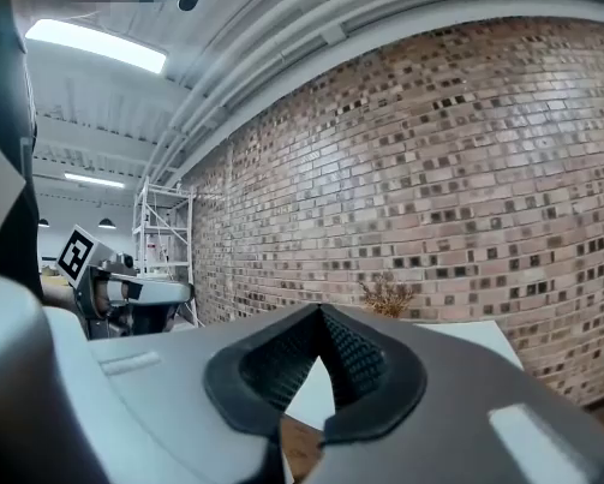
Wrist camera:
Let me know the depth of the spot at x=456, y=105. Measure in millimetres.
521 mm
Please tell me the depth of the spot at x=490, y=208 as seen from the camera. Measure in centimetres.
50.2 cm
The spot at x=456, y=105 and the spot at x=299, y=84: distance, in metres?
1.119 m
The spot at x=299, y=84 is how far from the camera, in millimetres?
1097 mm
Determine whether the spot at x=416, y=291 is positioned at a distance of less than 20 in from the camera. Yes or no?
No
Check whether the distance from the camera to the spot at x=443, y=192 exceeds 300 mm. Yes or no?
Yes
